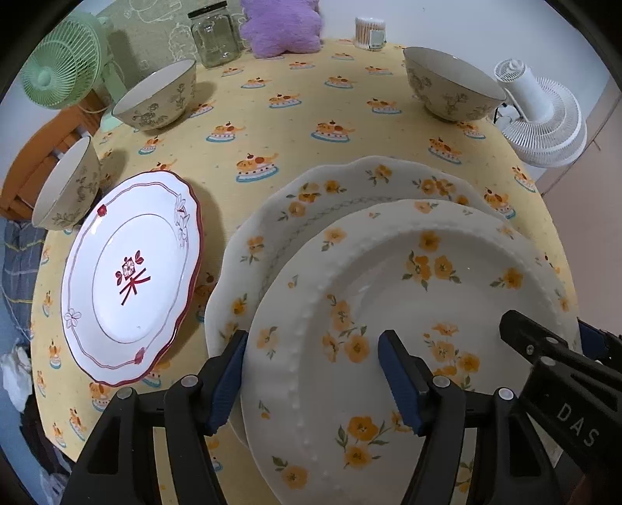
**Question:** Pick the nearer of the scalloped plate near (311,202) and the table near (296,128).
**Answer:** scalloped plate

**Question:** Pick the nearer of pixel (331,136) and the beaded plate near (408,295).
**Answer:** beaded plate near (408,295)

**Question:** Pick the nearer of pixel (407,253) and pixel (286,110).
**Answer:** pixel (407,253)

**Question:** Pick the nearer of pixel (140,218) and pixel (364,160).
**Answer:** pixel (364,160)

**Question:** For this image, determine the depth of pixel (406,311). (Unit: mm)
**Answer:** 129

